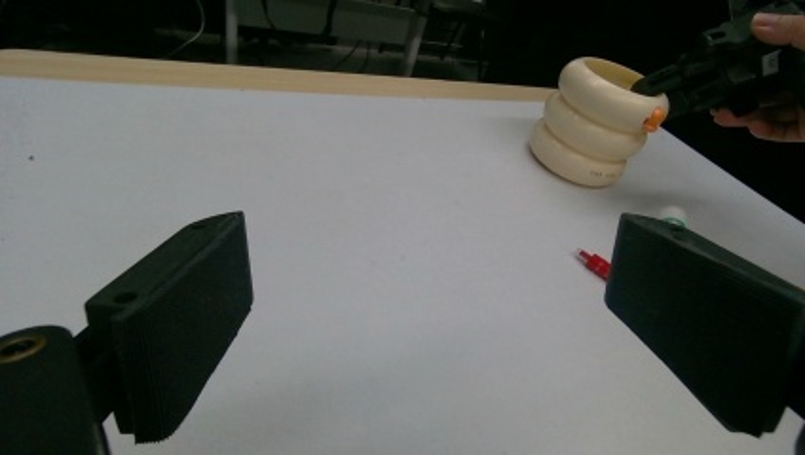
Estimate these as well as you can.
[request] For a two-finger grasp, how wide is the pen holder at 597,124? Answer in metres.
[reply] Around 0.099 m
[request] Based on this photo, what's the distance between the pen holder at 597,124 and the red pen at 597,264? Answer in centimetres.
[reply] Around 13.9 cm
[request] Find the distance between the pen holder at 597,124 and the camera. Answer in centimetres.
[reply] Around 37.6 cm
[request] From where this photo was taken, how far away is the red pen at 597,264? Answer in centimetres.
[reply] Around 31.7 cm
